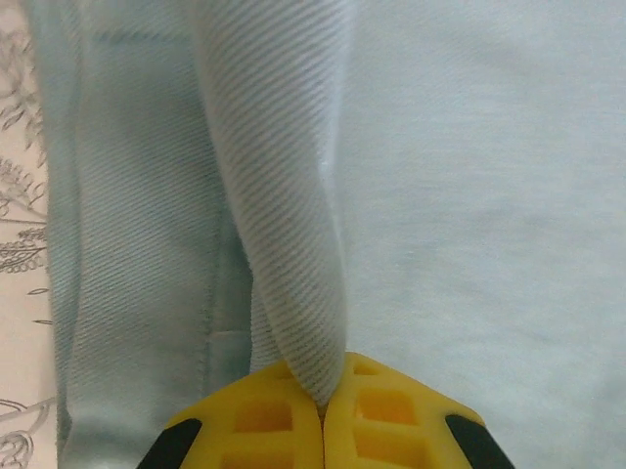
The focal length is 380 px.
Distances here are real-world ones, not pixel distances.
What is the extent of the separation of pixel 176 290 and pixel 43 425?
6.6cm

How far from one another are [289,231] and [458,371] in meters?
0.117

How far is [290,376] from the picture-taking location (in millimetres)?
79

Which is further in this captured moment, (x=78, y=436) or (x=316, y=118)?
(x=78, y=436)

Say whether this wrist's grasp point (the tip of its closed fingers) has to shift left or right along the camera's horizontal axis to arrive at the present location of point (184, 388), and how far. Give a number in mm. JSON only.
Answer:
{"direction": "left", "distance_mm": 46}

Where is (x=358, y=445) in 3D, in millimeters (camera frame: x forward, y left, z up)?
(58, -6, -32)

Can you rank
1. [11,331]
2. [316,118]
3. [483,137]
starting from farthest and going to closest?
[483,137] > [11,331] > [316,118]

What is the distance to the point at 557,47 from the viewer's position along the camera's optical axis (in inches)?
5.40

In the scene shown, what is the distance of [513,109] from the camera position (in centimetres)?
14.2

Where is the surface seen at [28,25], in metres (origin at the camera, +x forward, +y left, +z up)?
(0.108, 0.082, 0.060)

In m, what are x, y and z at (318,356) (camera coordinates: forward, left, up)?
(0.079, 0.000, -0.025)

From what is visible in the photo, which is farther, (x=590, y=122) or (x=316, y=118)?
(x=590, y=122)

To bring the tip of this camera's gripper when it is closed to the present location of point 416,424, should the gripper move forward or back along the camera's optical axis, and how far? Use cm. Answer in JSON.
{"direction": "back", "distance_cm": 3.2}

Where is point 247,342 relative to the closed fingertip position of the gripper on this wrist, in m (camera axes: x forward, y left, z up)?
(0.035, 0.025, -0.002)

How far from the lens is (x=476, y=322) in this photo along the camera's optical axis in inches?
6.08

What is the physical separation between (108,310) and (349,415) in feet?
0.294

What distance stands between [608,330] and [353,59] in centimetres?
15.8

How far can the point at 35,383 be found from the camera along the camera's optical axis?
0.408ft

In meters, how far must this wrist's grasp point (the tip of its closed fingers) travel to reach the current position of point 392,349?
0.063

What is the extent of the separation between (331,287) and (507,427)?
138 millimetres

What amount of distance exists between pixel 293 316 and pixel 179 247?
59mm

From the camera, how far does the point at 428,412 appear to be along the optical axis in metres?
0.064

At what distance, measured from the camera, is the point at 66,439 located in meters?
0.126

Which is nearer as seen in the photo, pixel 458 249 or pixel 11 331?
pixel 11 331

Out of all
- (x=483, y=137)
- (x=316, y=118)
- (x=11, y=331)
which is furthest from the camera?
(x=483, y=137)

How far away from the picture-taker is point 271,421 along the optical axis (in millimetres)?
72

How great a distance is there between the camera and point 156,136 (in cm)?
11.7
